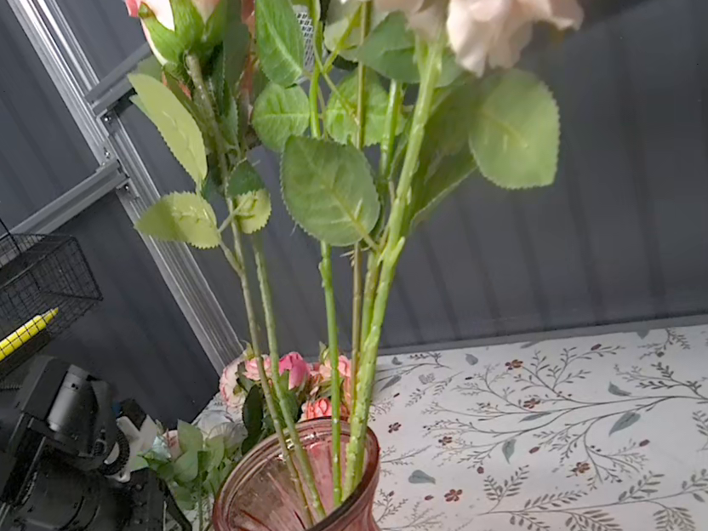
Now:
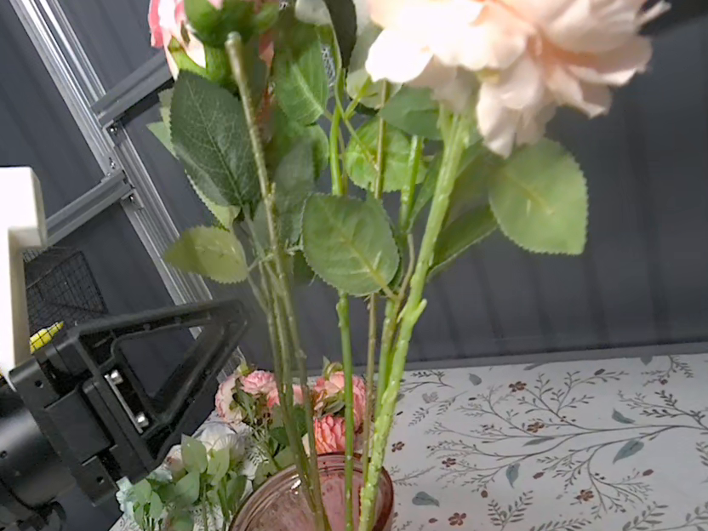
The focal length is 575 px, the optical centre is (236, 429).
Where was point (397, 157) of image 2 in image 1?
[377, 110]
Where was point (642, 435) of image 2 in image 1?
[639, 406]
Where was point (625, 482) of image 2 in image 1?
[621, 453]
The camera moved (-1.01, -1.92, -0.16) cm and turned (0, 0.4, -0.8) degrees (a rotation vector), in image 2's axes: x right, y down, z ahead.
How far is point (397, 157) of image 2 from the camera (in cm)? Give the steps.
In image 1: (377, 110)
Lens distortion: small, but non-square pixels can throw off triangulation
Depth by eye ≈ 27.1 cm
